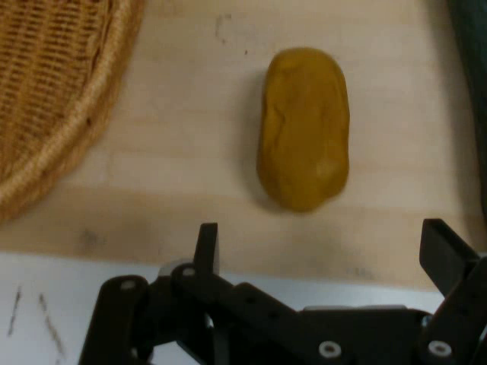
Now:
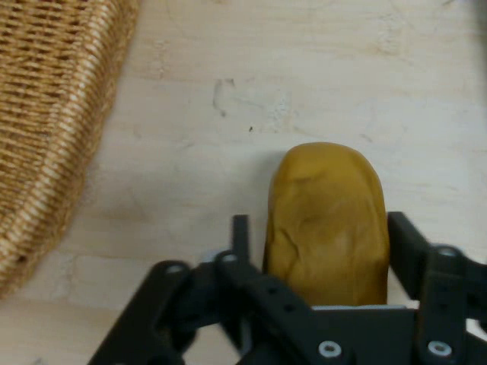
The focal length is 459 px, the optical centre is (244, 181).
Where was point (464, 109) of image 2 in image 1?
[410, 31]
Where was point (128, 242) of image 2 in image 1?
[153, 140]
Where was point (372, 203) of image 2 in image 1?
[338, 84]
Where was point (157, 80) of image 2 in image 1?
[169, 17]
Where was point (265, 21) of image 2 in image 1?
out of view
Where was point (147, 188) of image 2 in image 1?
[165, 99]
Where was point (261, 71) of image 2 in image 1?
[252, 8]
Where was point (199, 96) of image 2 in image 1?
[204, 28]
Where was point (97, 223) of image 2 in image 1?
[127, 126]
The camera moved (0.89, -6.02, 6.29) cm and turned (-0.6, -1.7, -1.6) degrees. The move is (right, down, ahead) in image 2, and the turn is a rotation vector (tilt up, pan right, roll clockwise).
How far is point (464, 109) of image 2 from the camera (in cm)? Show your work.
Match in image 1: (410, 31)
Lens distortion: small
Without the rotation = (410, 31) rotated by (0.6, 1.7, 1.6) degrees = (430, 29)
Shift in y = 29 - 109 = -80 px
Pixels from centre = 29 - 181 = -152 px
Depth = (focal length · move down - pixels from centre · move ahead) / shift = (459 · (-6.02) - (-152) · 6.29) / (-80) = (-2763.18 - (-956.08)) / (-80) = -1807.1 / (-80) = 22.6 cm
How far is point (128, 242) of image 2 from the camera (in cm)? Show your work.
Match in image 1: (153, 140)
Lens distortion: small
Without the rotation = (153, 140) rotated by (0.6, 1.7, 1.6) degrees = (168, 133)
Shift in y = 133 - 242 = -109 px
Pixels from centre = 133 - 181 = -48 px
Depth = (focal length · move down - pixels from centre · move ahead) / shift = (459 · (-6.02) - (-48) · 6.29) / (-109) = (-2763.18 - (-301.92)) / (-109) = -2461.26 / (-109) = 22.6 cm
